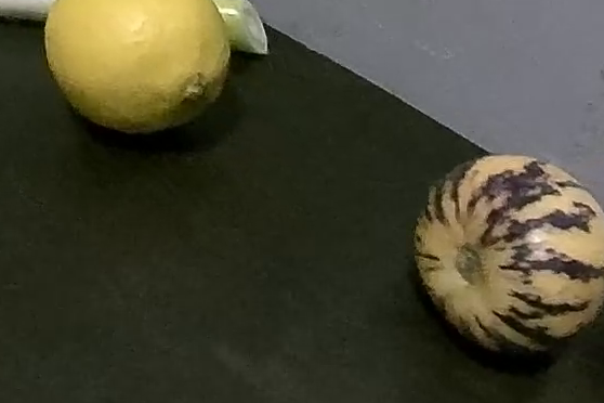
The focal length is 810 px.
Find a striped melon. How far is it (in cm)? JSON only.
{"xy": [516, 249], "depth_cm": 18.8}
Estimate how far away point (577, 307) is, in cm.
19.0
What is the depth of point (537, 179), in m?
0.196
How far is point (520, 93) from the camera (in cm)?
27.7
